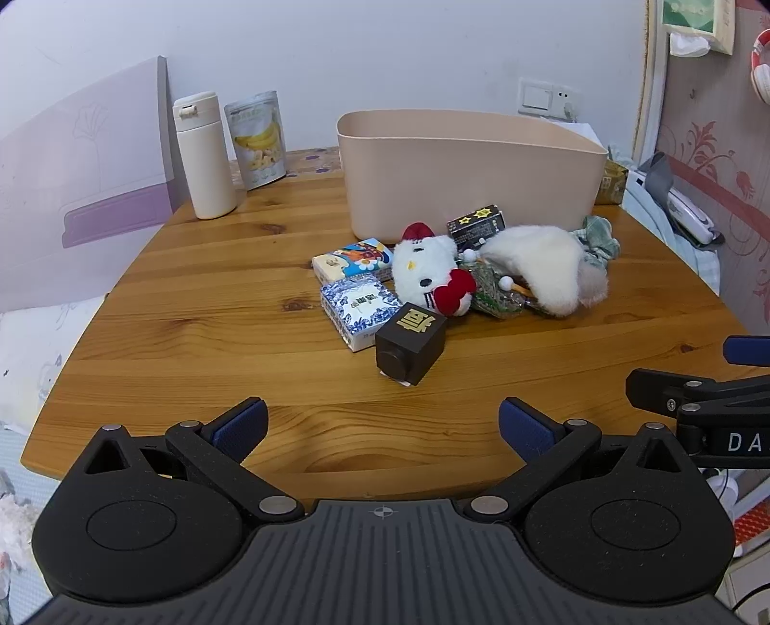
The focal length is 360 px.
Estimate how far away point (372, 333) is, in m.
0.244
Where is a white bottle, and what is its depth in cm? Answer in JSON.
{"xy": [196, 113], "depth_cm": 34.6}
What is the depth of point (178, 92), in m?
0.569
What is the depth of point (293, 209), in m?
0.447
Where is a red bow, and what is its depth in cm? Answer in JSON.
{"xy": [447, 296], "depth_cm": 23.5}
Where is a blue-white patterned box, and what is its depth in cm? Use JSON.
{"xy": [359, 306], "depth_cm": 25.4}
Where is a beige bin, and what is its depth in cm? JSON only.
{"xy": [413, 166], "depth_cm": 29.1}
